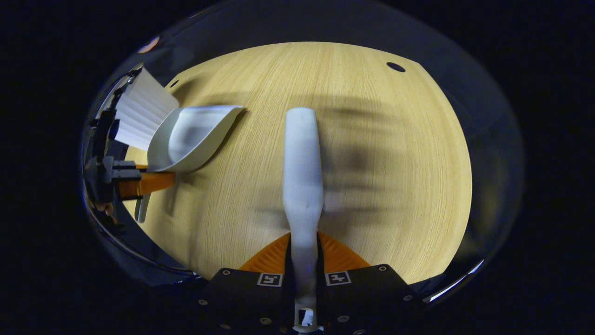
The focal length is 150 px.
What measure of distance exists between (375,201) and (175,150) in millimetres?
308

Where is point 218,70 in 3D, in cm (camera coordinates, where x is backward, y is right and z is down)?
(-23.0, -18.6, -27.0)

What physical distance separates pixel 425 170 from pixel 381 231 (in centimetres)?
10.0

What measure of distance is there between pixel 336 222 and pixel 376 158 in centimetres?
8.9

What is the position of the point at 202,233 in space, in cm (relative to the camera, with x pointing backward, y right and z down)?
(-15.8, -13.3, 9.8)

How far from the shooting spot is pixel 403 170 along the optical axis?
139 millimetres

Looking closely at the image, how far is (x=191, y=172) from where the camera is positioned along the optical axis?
0.18 metres

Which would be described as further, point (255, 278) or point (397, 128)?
point (397, 128)

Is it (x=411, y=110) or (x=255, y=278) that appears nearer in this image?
(x=255, y=278)

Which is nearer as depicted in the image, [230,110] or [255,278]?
[255,278]

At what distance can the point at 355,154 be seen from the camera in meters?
0.15

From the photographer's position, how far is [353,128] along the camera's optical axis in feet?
0.52

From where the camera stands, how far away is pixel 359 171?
148 mm

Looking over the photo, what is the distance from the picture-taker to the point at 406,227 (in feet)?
0.42

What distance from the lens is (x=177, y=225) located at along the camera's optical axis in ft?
0.54

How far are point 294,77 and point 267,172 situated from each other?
17.3 cm

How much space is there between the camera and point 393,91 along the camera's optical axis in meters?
0.16
